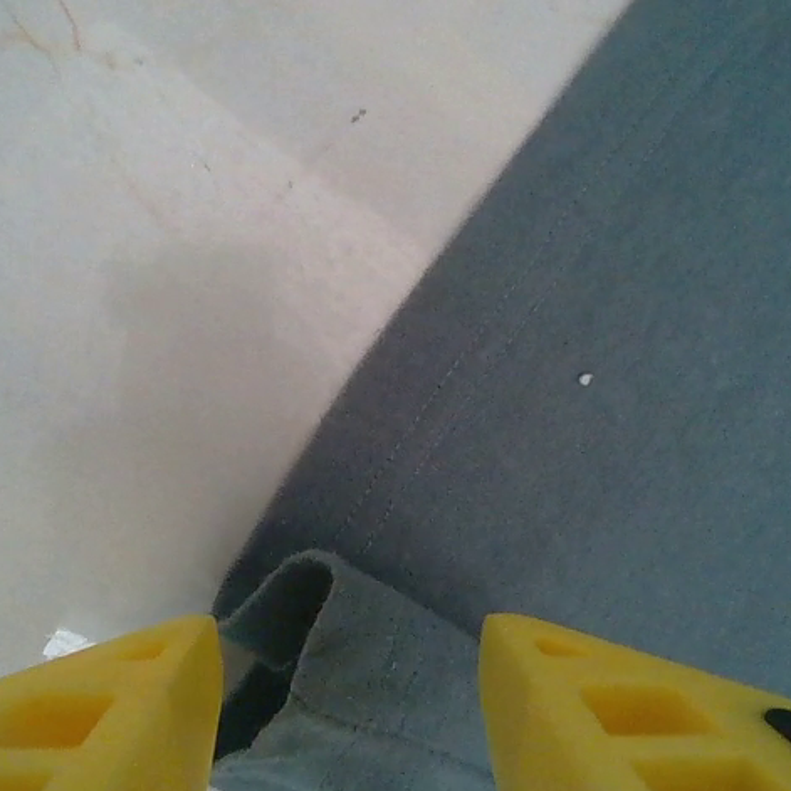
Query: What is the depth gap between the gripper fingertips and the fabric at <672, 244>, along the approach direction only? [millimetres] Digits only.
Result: 68
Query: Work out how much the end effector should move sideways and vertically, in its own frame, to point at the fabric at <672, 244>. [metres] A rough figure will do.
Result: right by 0.07, up by 0.04
